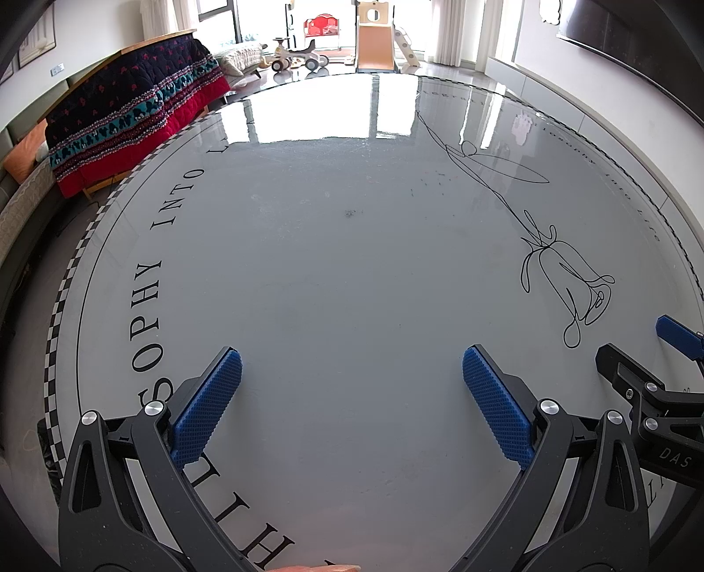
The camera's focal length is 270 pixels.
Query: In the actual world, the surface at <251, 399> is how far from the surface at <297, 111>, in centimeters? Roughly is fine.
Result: 31 centimeters.
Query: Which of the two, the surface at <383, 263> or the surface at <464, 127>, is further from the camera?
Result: The surface at <464, 127>.
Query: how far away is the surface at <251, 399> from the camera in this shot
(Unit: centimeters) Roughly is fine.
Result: 11 centimeters.
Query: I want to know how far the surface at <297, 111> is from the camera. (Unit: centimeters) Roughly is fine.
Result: 28 centimeters.
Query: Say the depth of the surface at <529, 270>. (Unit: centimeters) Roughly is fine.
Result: 15 centimeters.
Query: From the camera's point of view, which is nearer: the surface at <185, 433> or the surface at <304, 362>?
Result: The surface at <185, 433>.
